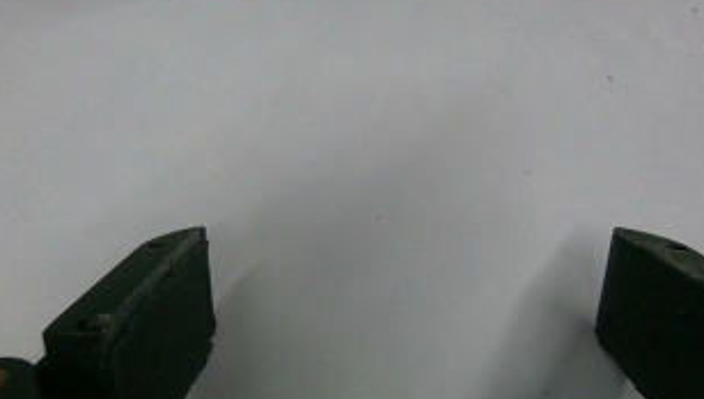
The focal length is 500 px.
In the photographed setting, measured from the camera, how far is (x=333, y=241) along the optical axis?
117 mm

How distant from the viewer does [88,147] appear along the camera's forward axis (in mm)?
132

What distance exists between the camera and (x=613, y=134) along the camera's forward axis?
0.427 ft

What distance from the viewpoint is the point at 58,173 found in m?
0.128

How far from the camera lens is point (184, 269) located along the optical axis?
78 mm

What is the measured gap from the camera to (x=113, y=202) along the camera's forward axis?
123 millimetres

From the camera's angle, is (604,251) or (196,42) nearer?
(604,251)

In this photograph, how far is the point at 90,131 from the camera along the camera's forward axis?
134 millimetres

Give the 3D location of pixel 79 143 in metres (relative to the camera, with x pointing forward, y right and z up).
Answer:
(0.132, -0.072, 0.015)

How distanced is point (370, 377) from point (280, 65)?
0.090 metres

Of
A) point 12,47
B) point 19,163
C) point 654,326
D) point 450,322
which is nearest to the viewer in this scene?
point 654,326

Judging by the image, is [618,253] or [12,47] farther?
[12,47]

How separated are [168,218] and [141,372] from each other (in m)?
0.060

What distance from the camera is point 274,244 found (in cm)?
11.7

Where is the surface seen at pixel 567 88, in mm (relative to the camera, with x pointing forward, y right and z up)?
(138, 60, 31)

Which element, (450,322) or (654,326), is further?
(450,322)

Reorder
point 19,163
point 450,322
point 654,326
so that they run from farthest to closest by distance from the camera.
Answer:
point 19,163, point 450,322, point 654,326

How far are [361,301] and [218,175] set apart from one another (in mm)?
49

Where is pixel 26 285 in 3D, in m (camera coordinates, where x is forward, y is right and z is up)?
(0.113, -0.074, -0.020)

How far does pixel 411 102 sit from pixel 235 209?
0.182 ft

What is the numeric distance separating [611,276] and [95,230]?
11.2cm

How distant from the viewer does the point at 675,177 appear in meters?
0.123

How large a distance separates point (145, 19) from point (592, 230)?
0.462 ft
